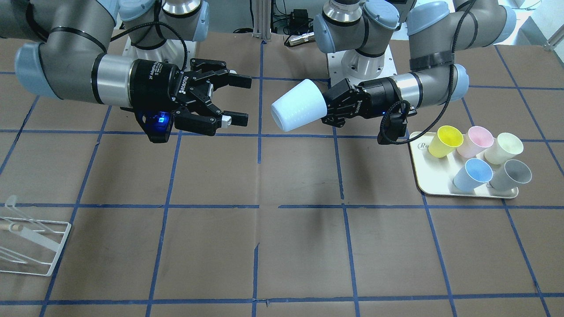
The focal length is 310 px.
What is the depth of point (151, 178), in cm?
87.8
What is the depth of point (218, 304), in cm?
72.2
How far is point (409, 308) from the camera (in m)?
0.740
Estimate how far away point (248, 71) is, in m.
1.100
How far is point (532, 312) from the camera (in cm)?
74.7
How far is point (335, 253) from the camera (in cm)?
79.8
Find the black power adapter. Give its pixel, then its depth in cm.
(298, 20), 226.4 cm
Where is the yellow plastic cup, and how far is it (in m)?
(444, 142), 0.899 m
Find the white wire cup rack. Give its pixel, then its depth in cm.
(32, 247), 76.6 cm
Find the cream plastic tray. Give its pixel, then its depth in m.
(434, 176), 0.916 m
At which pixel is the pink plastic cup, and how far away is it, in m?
(477, 138), 0.943 m
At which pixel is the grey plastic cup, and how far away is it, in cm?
(514, 173), 89.0 cm
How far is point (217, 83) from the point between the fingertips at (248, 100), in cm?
6.3
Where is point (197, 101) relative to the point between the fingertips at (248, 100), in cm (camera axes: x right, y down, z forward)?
-7.2, 0.9, -3.7
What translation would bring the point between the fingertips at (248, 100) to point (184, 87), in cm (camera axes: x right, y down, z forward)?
-9.5, -1.4, -2.8
